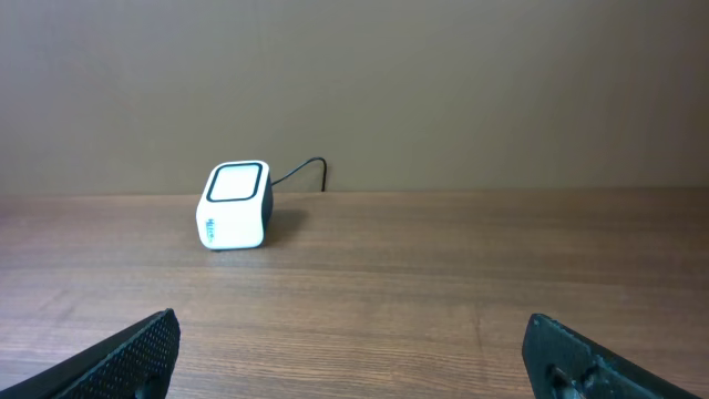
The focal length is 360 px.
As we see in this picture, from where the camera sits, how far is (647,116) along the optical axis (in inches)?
20.83

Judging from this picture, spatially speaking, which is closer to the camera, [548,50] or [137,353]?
[137,353]

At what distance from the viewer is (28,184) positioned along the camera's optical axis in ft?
2.372

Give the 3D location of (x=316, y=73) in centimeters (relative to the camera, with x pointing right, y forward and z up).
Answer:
(-5.4, 55.9, 19.4)

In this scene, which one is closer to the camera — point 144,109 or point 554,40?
point 554,40

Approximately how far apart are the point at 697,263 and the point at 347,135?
474mm

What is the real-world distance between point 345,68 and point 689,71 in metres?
0.484

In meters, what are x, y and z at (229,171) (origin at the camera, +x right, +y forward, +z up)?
(-0.180, 0.532, 0.040)

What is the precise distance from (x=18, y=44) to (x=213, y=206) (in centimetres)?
47.1

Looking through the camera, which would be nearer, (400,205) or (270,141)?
(400,205)

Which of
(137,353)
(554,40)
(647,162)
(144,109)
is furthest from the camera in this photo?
(144,109)

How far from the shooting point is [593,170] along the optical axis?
0.573m

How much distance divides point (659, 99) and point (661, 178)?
0.132 meters

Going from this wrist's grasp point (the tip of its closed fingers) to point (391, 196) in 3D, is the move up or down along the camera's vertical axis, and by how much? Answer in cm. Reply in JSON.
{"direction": "up", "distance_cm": 3.7}

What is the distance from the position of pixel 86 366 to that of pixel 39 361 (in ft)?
1.268

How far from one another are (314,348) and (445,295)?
0.148 m

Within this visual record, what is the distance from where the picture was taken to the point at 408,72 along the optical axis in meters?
0.541

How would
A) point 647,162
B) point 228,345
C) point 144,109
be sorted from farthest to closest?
1. point 144,109
2. point 647,162
3. point 228,345

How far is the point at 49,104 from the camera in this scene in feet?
2.092

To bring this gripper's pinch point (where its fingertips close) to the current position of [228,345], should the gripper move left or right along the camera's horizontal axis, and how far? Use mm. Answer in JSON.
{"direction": "left", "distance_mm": 115}

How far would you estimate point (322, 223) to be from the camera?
1.775ft

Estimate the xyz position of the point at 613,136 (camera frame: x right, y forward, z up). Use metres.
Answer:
(0.403, 0.547, 0.094)

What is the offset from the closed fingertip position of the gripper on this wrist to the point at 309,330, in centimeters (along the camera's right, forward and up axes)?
(-4.0, 25.1, -9.3)

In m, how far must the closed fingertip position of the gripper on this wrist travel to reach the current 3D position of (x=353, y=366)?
0.237

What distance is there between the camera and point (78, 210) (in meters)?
0.654

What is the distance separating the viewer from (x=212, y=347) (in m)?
0.336

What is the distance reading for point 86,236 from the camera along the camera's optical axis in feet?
1.828
